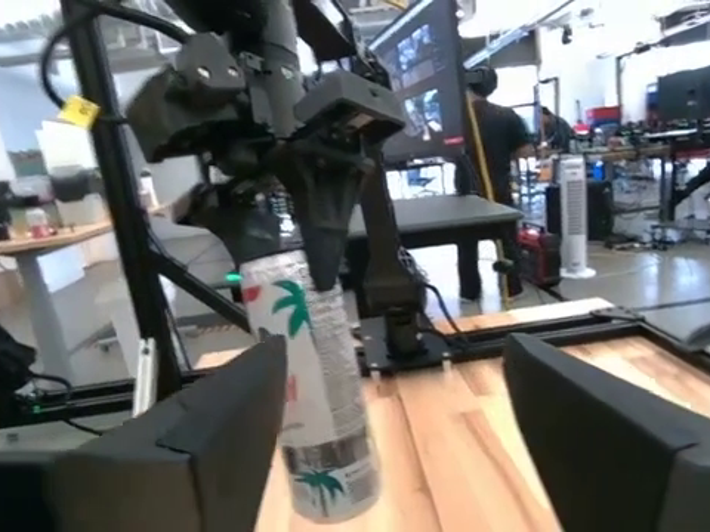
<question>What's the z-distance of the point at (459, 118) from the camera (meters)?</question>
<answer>1.038 meters.</answer>
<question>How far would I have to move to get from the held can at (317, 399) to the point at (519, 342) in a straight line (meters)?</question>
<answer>0.186 meters.</answer>
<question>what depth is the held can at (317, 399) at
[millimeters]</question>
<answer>267 millimeters.</answer>
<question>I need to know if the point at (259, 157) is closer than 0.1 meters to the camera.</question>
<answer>No.</answer>
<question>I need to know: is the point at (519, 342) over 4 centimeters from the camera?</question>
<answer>Yes.</answer>
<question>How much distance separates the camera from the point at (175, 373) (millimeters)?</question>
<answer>702 millimeters.</answer>
